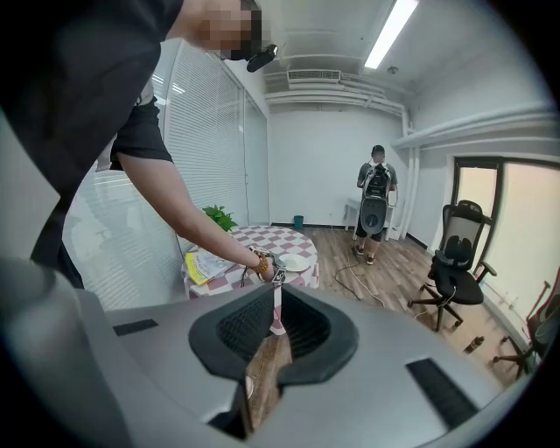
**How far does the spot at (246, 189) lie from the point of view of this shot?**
around 68.9 inches

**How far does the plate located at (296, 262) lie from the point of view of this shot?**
around 24.6 inches

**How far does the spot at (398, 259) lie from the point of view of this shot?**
around 66.6 inches

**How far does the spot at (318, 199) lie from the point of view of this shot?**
around 114.7 inches

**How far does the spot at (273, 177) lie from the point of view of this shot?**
around 116.3 inches

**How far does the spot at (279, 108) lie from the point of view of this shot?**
around 99.4 inches

